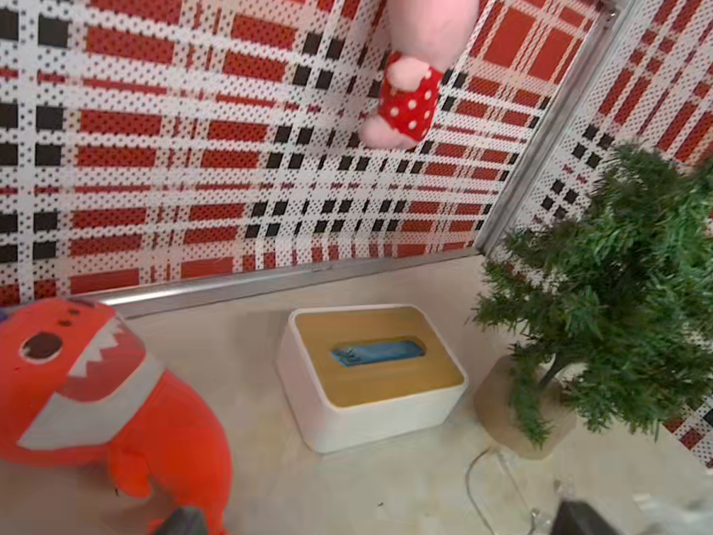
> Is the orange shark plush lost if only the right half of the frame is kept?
yes
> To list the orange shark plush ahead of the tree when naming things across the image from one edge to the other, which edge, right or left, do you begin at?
left
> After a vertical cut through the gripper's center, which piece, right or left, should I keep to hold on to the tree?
right
